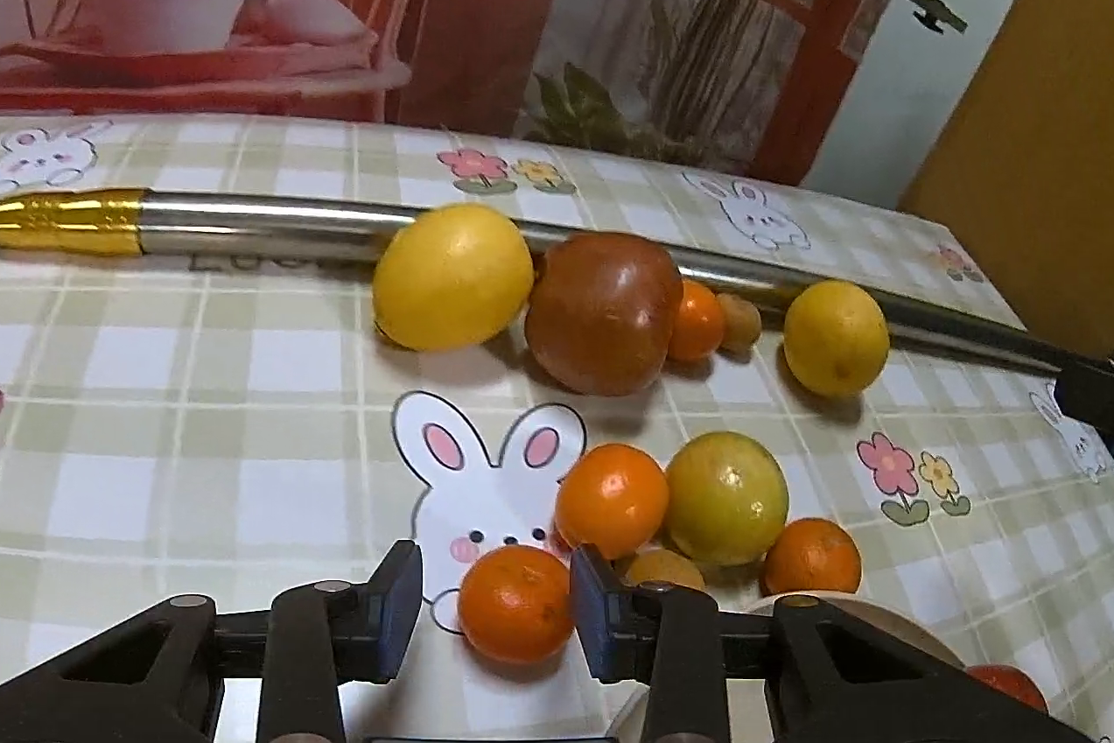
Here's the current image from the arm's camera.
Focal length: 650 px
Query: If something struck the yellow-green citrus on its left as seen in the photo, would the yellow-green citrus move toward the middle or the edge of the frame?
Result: the edge
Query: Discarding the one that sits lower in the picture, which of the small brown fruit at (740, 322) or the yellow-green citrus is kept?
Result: the small brown fruit
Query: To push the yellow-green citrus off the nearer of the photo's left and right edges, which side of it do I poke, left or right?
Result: left
